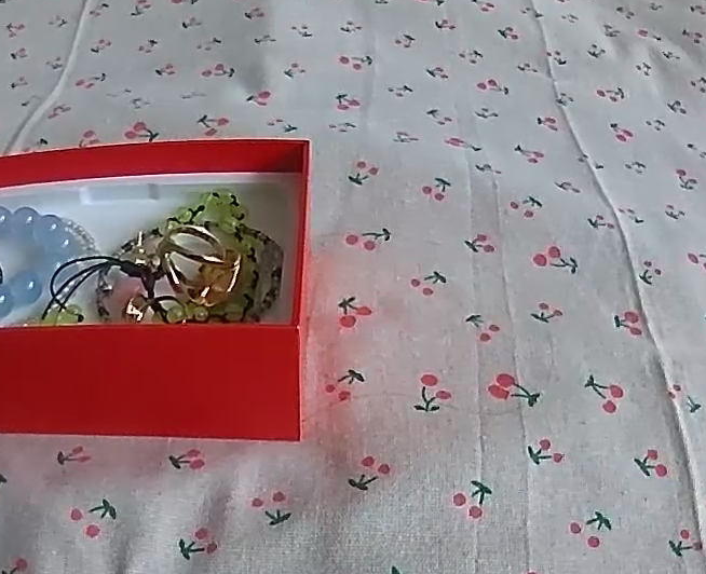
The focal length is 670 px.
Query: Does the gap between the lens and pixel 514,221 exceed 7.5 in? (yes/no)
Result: yes
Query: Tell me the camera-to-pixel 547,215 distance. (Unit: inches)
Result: 11.3 in
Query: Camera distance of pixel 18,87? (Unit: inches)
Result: 14.6 in
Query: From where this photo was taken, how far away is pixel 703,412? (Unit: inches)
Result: 8.7 in
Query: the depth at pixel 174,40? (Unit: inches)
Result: 15.1 in
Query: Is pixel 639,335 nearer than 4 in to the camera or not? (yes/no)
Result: no
